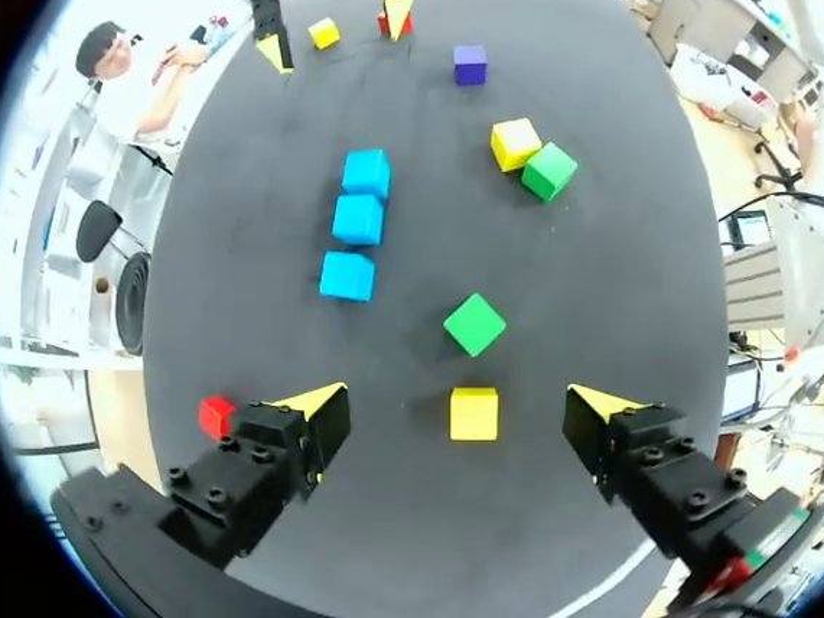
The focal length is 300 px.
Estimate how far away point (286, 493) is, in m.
0.052
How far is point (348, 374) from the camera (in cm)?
22.0
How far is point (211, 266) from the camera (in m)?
0.242
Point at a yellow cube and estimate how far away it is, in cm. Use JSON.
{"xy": [475, 405], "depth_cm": 18.4}
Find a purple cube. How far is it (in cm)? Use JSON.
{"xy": [468, 55], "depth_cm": 23.6}
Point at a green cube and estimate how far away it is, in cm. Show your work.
Position in the image: (475, 322)
Edges: (457, 342), (492, 307)
Apparent size = √((492 - 457)² + (342 - 307)²) = 49 px
Physical size ≈ 3.2 cm
Depth = focal length × physical size / apparent size = 300 × 3.2 / 49 = 19.6 cm
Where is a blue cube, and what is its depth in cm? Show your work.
Position in the image: (347, 277)
Edges: (344, 297), (351, 253)
Apparent size = √((351 - 344)² + (297 - 253)²) = 45 px
Physical size ≈ 3.1 cm
Depth = focal length × physical size / apparent size = 300 × 3.1 / 45 = 20.7 cm
